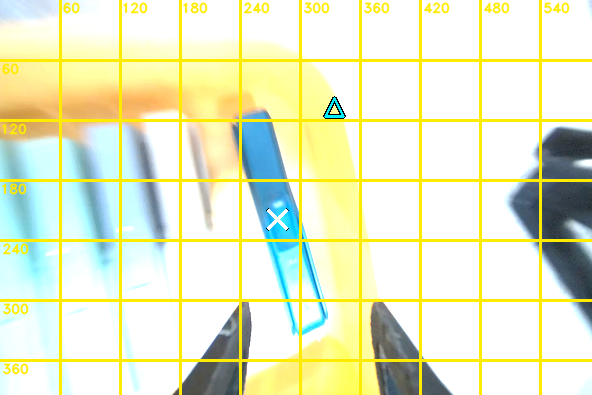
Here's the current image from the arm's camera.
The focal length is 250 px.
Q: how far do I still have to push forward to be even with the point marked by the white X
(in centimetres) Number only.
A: 6.7
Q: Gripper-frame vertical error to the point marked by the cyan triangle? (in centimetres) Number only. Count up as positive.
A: 5.4
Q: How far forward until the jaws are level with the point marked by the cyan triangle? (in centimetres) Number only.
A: 7.8
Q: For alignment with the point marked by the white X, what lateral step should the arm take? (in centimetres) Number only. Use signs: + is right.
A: -2.6
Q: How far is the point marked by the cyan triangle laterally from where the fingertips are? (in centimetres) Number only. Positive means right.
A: 1.0
